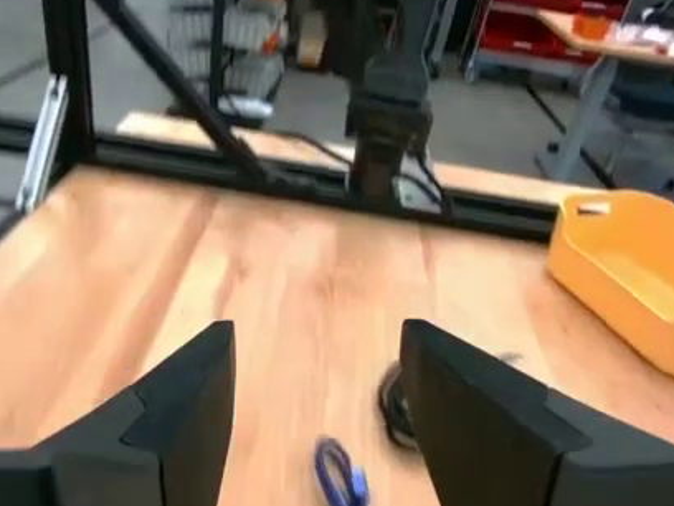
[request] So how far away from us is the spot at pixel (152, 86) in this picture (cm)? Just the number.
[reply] 290.2
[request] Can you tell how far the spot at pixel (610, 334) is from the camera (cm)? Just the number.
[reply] 52.4
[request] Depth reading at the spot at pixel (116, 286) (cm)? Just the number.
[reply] 44.5
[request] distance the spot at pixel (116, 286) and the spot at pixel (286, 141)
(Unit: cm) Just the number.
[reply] 36.9
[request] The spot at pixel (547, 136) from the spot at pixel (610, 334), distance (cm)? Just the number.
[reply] 317.7
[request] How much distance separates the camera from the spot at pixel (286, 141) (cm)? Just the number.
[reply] 74.0
